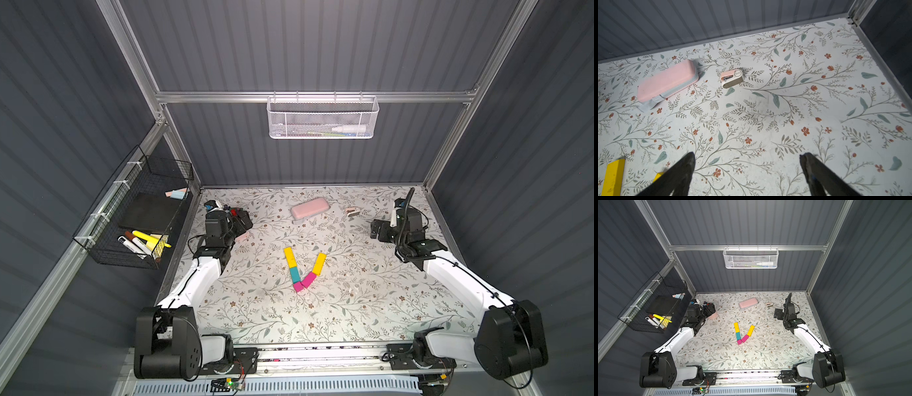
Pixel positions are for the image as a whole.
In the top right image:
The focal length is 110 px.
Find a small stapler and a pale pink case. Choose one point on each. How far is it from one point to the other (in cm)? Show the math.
Small stapler: at (732, 78), depth ≈ 29.4 cm
Pale pink case: at (667, 81), depth ≈ 30.6 cm
Difference in the image plane ≈ 18.1 cm
Depth difference = 30.6 − 29.4 = 1.2 cm
Straight-line distance = √(difference in the image plane² + depth difference²) = √(18.1² + 1.2²) = 18.1 cm
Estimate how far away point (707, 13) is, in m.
0.367
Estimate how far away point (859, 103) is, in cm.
24.6
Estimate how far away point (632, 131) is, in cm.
30.6
